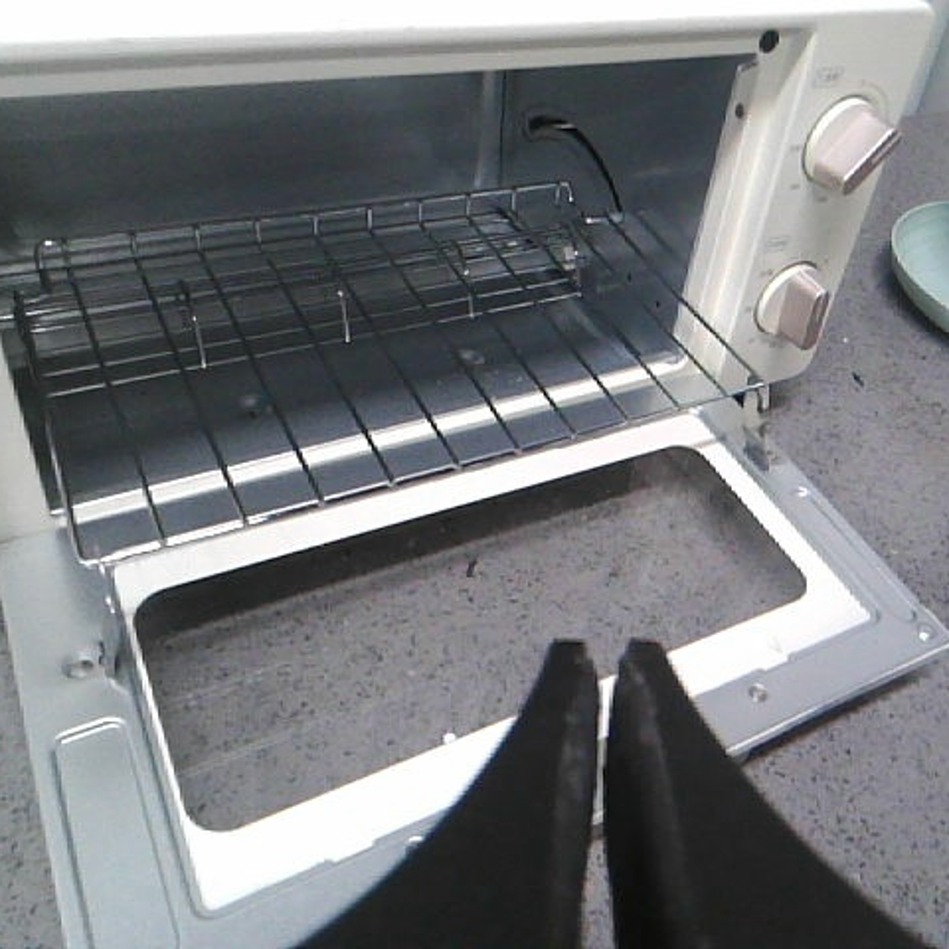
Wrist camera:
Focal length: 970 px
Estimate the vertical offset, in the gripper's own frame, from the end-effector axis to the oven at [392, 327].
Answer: Go 3.9 cm down.
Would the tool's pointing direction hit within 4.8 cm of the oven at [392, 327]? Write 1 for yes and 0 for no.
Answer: 0
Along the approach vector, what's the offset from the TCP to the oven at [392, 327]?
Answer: Looks like 34.2 cm.
